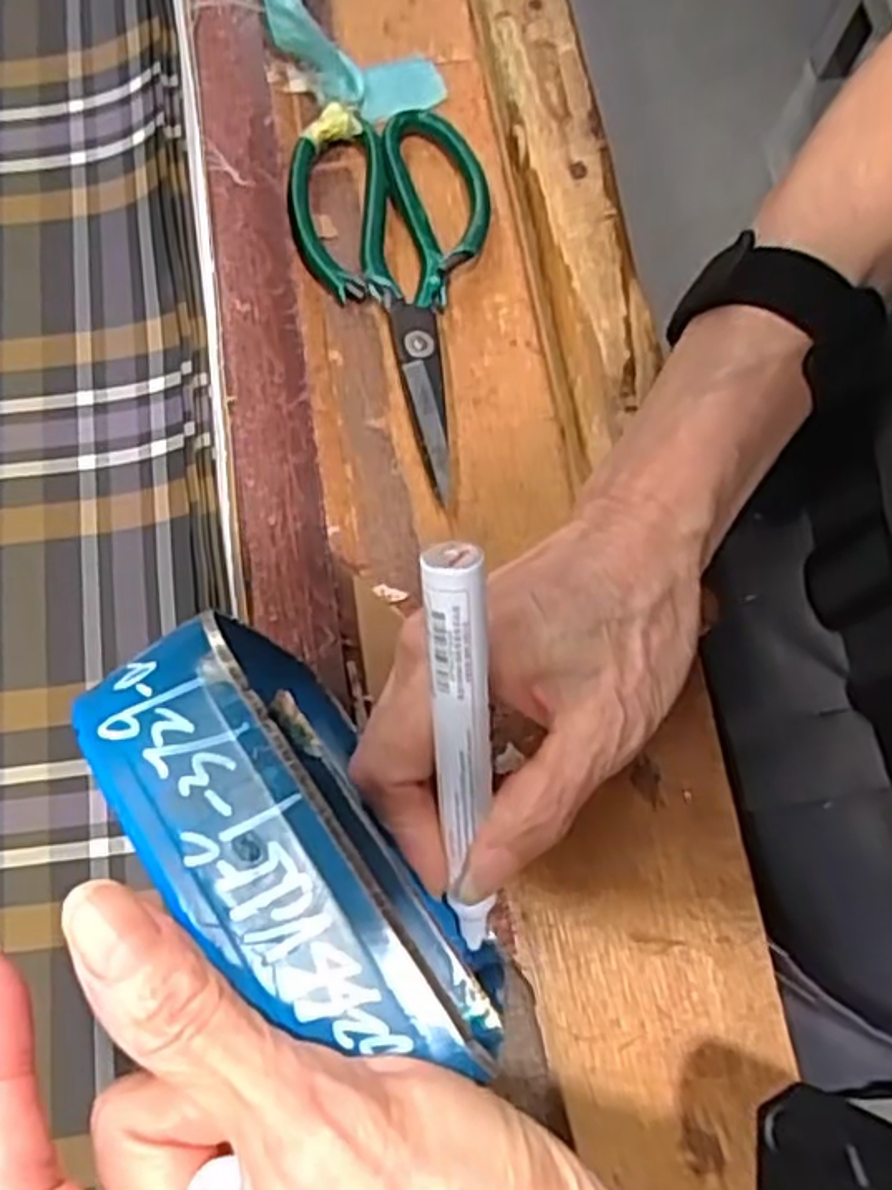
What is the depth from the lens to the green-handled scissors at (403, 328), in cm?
39.2
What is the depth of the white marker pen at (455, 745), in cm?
25.1
